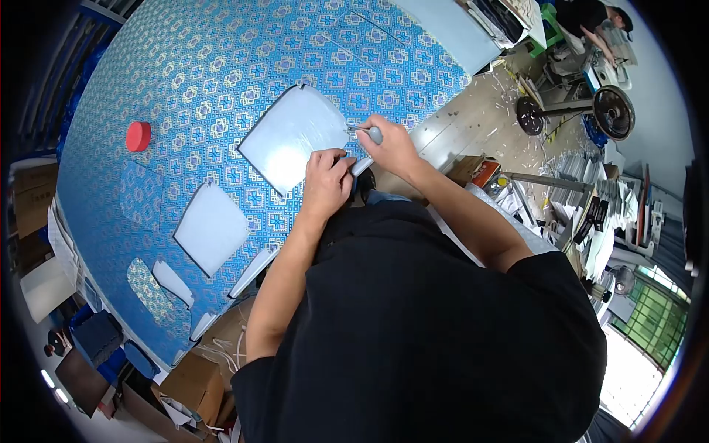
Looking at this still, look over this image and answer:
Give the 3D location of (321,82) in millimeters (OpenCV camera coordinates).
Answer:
(-72, -292, 421)

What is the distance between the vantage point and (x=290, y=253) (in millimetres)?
386

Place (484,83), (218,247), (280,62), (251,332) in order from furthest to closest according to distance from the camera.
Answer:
(484,83) → (218,247) → (280,62) → (251,332)

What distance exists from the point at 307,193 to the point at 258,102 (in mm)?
237

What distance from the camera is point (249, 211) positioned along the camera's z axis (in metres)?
0.471

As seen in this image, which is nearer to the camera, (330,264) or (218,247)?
(330,264)

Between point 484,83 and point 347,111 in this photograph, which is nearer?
point 347,111

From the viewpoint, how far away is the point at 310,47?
0.397 metres

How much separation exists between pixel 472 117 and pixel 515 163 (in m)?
0.508

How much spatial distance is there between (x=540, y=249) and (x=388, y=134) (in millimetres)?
814

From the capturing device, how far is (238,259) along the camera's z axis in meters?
0.493

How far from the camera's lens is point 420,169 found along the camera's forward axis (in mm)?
383

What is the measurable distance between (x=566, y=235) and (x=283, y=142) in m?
1.128

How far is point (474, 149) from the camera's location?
1.380m

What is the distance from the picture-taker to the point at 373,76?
429 mm

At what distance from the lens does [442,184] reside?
37.8cm

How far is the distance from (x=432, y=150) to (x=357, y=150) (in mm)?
1116

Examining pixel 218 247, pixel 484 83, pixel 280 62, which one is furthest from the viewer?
pixel 484 83

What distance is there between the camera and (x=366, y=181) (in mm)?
1295

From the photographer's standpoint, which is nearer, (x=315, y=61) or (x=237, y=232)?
(x=315, y=61)

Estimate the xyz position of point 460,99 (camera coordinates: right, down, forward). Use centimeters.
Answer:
(73.5, -82.6, 129.8)

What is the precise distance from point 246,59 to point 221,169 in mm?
267

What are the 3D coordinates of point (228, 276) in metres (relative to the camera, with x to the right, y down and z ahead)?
(-0.324, 0.149, 0.502)
